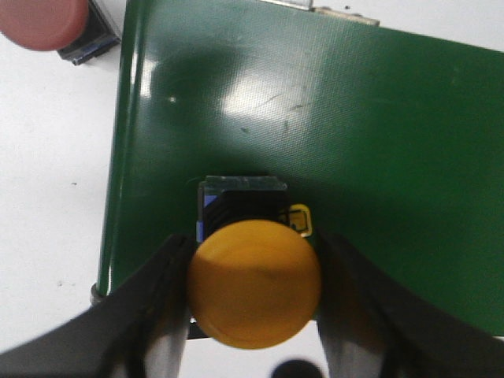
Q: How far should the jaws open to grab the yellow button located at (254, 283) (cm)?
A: 3.8 cm
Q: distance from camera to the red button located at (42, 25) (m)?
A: 0.156 m
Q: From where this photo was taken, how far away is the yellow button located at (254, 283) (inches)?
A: 4.1 in
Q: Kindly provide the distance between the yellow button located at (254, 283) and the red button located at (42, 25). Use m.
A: 0.133 m
